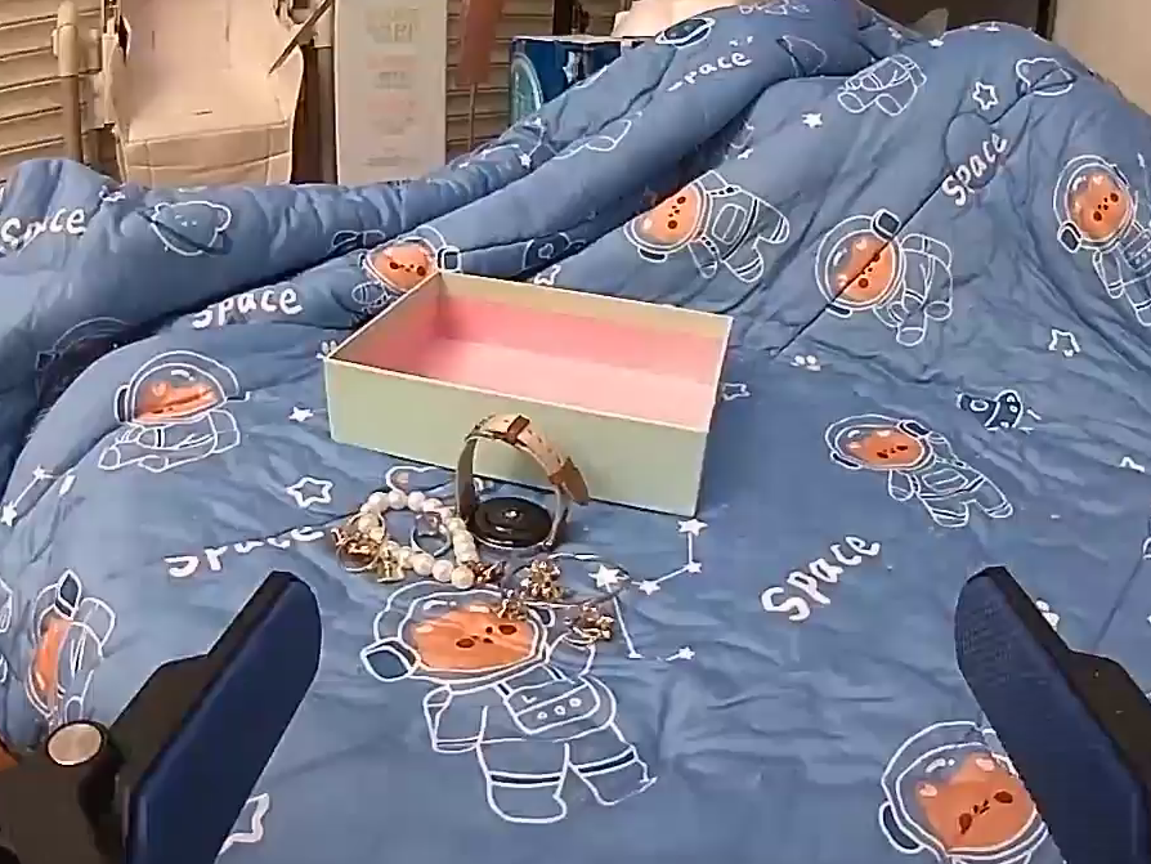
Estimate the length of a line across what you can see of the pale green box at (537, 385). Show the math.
True size: about 22.0 cm
Opposite edges: (337, 348), (711, 417)
Size in pixels = sqrt((711 - 337)^2 + (417 - 348)^2) = 380 px
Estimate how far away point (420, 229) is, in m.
0.560
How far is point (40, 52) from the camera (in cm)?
111.1
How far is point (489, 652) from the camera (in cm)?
27.8
